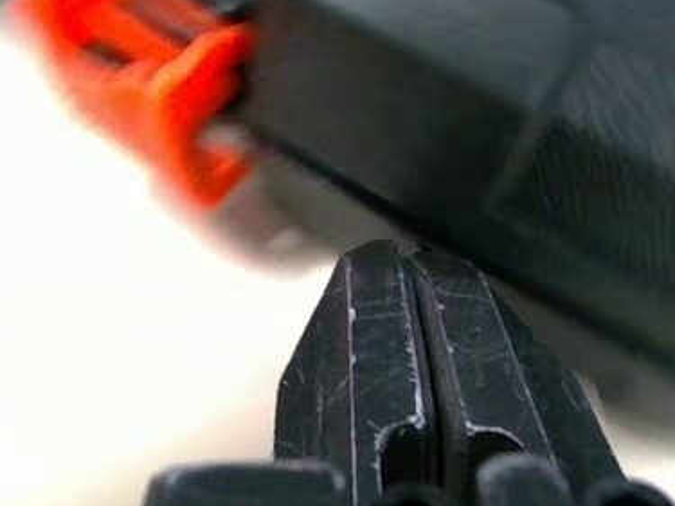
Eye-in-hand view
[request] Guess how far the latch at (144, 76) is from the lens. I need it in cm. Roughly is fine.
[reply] That's 10 centimetres.
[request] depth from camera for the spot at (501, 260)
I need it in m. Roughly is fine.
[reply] It's roughly 0.09 metres from the lens.
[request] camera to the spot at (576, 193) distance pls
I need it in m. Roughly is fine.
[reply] 0.08 metres.
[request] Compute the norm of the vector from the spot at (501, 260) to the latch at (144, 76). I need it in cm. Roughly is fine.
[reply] 5 centimetres
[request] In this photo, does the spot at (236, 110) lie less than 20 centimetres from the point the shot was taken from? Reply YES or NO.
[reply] YES
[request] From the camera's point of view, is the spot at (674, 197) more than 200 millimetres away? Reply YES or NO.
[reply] NO
